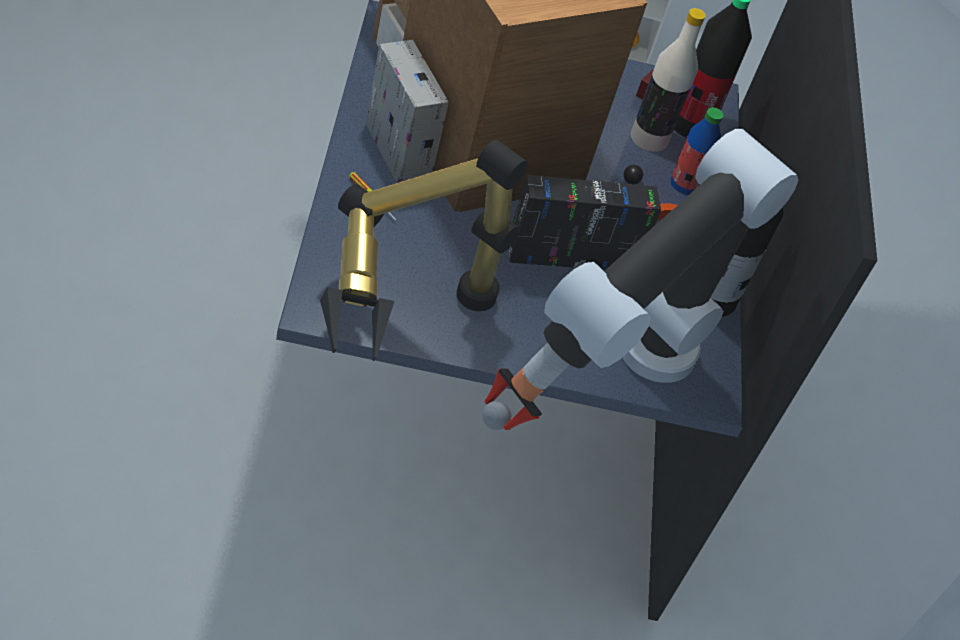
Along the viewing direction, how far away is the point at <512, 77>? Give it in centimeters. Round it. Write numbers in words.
Two hundred twenty-five centimetres.

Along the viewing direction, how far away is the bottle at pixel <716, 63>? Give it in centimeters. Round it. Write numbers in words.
Two hundred fifty-seven centimetres.

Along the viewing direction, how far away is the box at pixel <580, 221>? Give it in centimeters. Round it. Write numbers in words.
Two hundred thirty-four centimetres.

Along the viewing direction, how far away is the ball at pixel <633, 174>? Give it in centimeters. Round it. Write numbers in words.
Two hundred fifty-seven centimetres.

